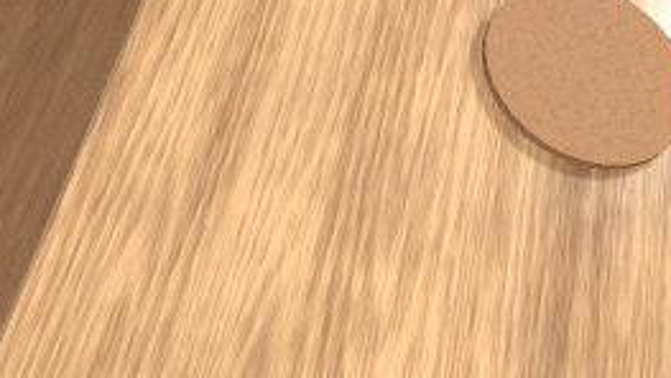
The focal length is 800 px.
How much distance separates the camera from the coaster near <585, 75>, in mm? Roughly 324 mm
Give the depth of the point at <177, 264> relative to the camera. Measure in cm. Roughly 25.5 cm
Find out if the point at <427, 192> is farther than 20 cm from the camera Yes
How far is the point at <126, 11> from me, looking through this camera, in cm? Roughly 139.4 cm
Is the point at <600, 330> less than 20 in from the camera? Yes
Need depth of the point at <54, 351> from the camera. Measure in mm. Roughly 234 mm
